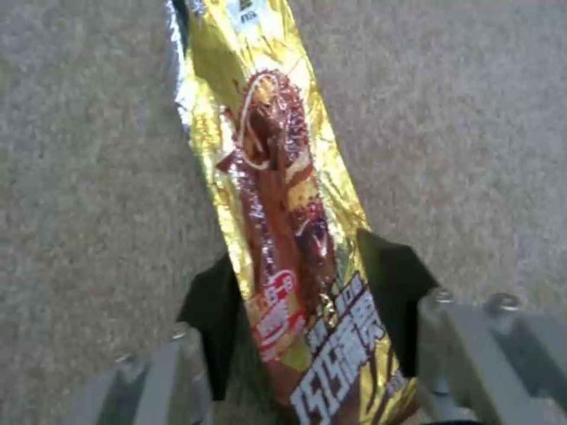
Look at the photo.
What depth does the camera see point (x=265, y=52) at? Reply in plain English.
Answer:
Around 11.2 centimeters.
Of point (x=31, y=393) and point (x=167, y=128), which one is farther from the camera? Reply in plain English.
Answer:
That's point (x=167, y=128).
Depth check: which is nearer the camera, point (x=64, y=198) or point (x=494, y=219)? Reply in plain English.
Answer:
Going with point (x=64, y=198).
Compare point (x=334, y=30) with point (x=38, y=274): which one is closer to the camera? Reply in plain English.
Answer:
Point (x=38, y=274), I think.
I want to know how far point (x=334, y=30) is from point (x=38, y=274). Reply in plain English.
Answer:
Somewhere around 15.6 centimeters.
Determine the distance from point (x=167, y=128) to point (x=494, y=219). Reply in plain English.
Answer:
It's about 17.0 centimeters.
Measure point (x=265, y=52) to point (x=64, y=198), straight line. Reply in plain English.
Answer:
The distance is about 8.5 centimeters.
